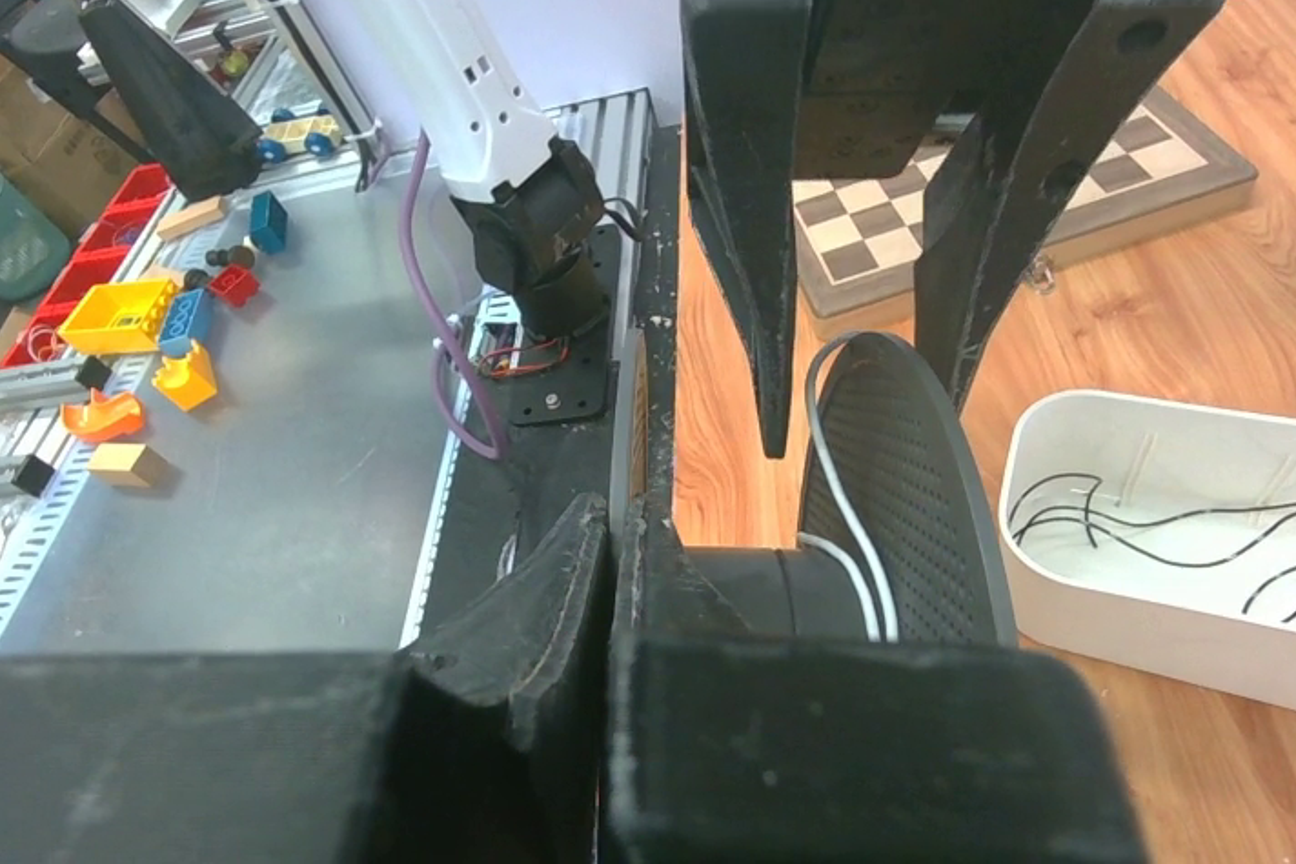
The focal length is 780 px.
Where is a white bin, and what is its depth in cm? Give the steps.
Location: (1116, 608)
Edge pixels: (1200, 685), (1239, 413)
Size in the image = √((1239 − 1200)² + (685 − 413)²) = 275 px
True size ≈ 12.1 cm
Depth = focal length × true size / size in the image = 780 × 12.1 / 275 = 34.3 cm
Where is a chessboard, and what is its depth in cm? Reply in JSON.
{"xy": [1171, 177], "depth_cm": 50.0}
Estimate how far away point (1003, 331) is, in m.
0.49
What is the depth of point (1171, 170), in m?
0.50
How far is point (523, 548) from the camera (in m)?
0.49
